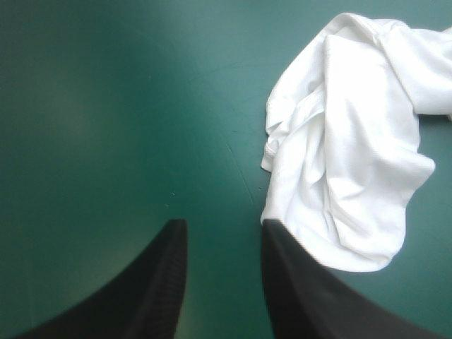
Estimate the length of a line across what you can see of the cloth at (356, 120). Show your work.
Real size ≈ 23.4 cm
Opposite edges: (336, 268), (371, 20)
Size in the image = sqrt((371 - 336)^2 + (268 - 20)^2) = 250 px
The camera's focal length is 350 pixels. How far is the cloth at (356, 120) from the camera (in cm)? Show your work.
Distance from the camera = focal length * real size / size in the image = 350 * 23.4 / 250 = 32.8 cm
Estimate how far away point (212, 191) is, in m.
0.353
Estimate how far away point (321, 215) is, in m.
0.332
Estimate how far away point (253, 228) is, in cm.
34.1
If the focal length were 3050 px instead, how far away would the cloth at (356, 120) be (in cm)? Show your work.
Distance from the camera = focal length * real size / size in the image = 3050 * 23.4 / 250 = 285.5 cm
